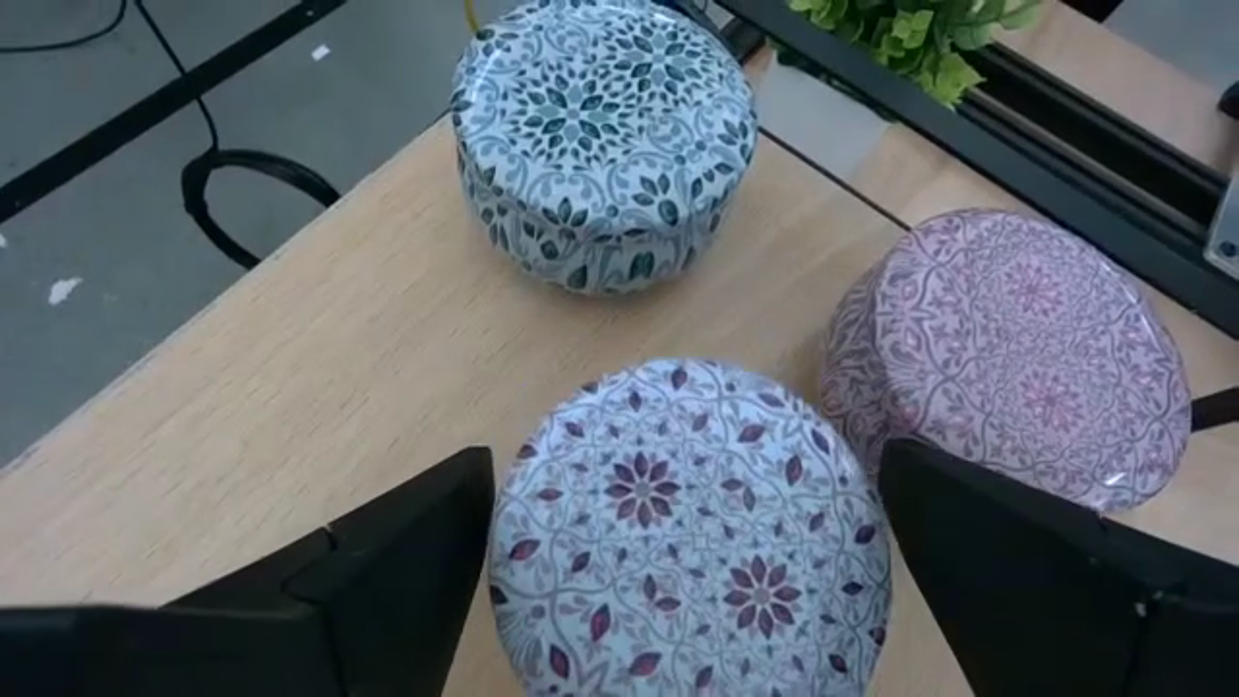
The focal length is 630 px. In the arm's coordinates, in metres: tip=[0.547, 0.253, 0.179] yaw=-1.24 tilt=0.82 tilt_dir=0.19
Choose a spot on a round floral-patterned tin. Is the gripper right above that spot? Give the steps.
Round floral-patterned tin: pixel (688, 514)
Spot straight below the gripper: (683, 464)
Error right in the image ≈ -0.002 m
Error up in the image ≈ -0.011 m
Image right, in the arm's axes = (cos(yaw), sin(yaw)) = (cos(-1.24), sin(-1.24)) = (0.325, -0.946)
Image up, in the arm's axes = (-sin(yaw), cos(yaw)) = (0.946, 0.325)
Move = error right · image right + error up · image up = -0.002 · (0.325, -0.946) + (-0.011) · (0.946, 0.325) = (-0.011, -0.002) m
Goal = tip + move = (0.547, 0.253) + (-0.011, -0.002) = (0.536, 0.251) m
Length of the move = √((-0.011)² + (-0.002)²) = 0.011 m
Lined up (within 0.02 m)? 0.011 < 0.02, so yes
